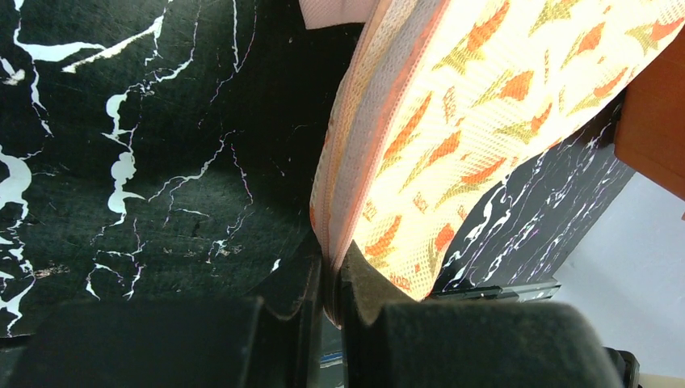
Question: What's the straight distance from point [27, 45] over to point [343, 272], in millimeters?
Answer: 119 millimeters

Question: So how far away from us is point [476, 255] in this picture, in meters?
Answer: 0.383 meters

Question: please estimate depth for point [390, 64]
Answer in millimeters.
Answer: 104 millimeters

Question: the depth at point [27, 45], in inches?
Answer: 4.2 inches

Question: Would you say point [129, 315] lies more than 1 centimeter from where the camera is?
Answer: Yes

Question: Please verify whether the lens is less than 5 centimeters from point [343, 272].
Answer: No

